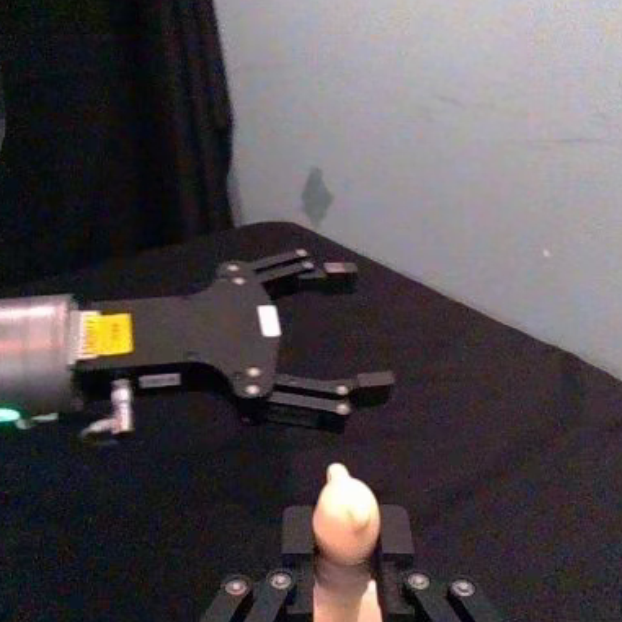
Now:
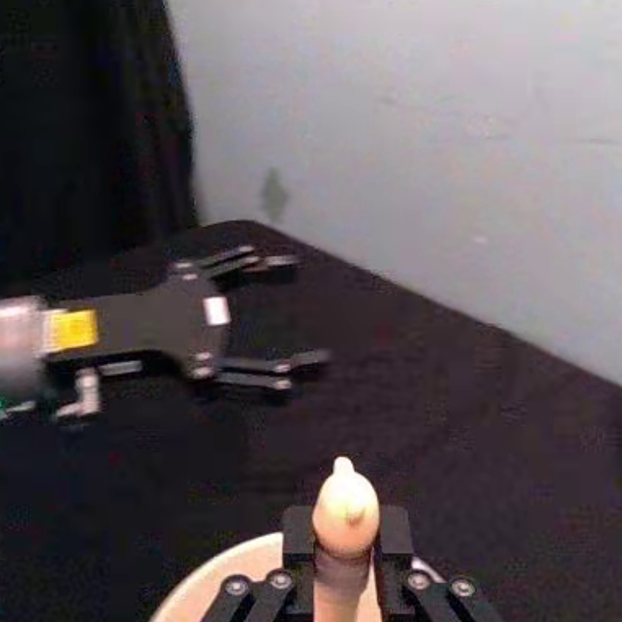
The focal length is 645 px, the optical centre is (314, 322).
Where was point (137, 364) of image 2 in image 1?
[176, 378]
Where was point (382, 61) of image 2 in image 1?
[445, 56]
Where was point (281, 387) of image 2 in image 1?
[342, 412]
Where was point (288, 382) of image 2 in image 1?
[347, 407]
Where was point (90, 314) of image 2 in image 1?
[127, 318]
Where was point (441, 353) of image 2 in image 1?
[498, 373]
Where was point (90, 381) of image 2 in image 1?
[126, 394]
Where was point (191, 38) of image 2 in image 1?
[235, 30]
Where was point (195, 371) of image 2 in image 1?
[244, 388]
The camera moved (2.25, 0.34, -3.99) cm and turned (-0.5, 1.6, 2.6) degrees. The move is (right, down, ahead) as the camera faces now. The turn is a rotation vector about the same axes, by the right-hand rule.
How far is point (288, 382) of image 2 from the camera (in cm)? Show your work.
Same point in image 1: (347, 407)
Lens distortion: small
Corrected for the turn = (347, 407) rotated by (0.5, -1.6, -2.6) degrees = (333, 400)
Parallax in x = 333 - 288 = 45 px
Pixels from centre = 333 - 314 = 19 px
Depth = (focal length * move right - pixels from centre * move ahead) / parallax = (645 * 2.25 - 19 * (-3.99)) / 45 = (1451.25 - (-75.81)) / 45 = 1527.06 / 45 = 33.9 cm
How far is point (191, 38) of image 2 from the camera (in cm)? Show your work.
Same point in image 1: (235, 30)
Lens distortion: small
Corrected for the turn = (235, 30) rotated by (0.5, -1.6, -2.6) degrees = (203, 26)
Parallax in x = 203 - 191 = 12 px
Pixels from centre = 203 - 314 = -111 px
Depth = (focal length * move right - pixels from centre * move ahead) / parallax = (645 * 2.25 - (-111) * (-3.99)) / 12 = (1451.25 - 442.89) / 12 = 1008.36 / 12 = 84.0 cm
